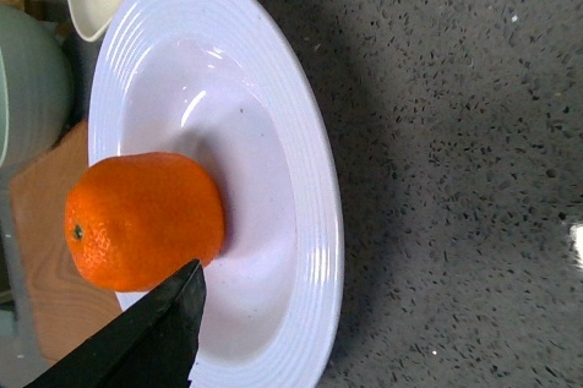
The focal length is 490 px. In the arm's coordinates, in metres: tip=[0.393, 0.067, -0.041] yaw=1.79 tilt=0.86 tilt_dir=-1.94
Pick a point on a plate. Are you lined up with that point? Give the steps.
Plate: pixel (201, 80)
Going straight down, the gripper lands at: (539, 222)
Error right in the picture ≈ -0.174 m
Error up in the picture ≈ 0.049 m
Picture right, in the arm's axes = (cos(yaw), sin(yaw)) = (cos(1.79), sin(1.79)) = (-0.217, 0.976)
Picture up, in the arm's axes = (-sin(yaw), cos(yaw)) = (-0.976, -0.217)
Move = error right · picture right + error up · picture up = -0.174 · (-0.217, 0.976) + 0.049 · (-0.976, -0.217) = (-0.010, -0.180) m
New position = tip + move = (0.393, 0.067) + (-0.010, -0.180) = (0.383, -0.113) m
Distance to move = √((-0.010)² + (-0.180)²) = 0.180 m
Lined up (within 0.02 m)? 0.180 ≥ 0.02, so no
